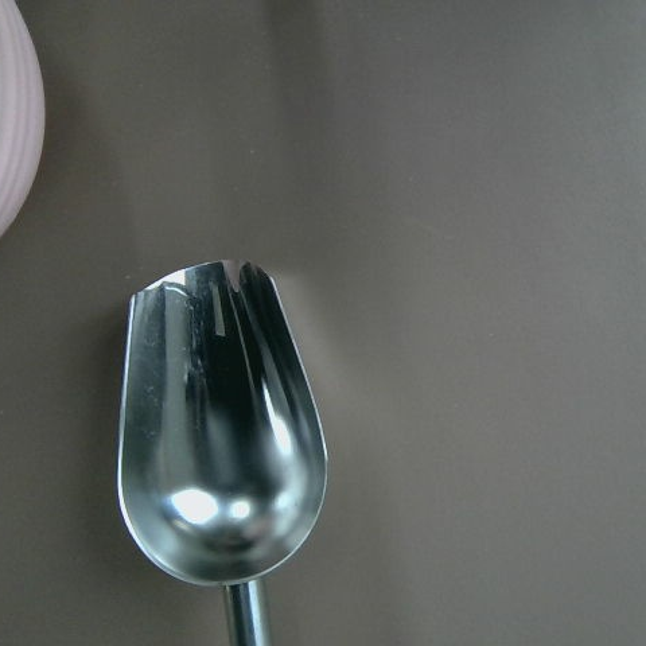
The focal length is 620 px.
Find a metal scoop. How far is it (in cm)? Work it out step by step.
Pixel: (221, 444)
Endpoints: (222, 261), (222, 584)
Size in the image = 584 − 261 = 323 px
Physical size ≈ 14.9 cm
Depth = focal length × physical size ÷ size in the image = 620 × 14.9 ÷ 323 = 28.6 cm
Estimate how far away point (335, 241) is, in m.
0.309
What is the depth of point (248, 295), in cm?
29.8
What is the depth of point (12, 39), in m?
0.239
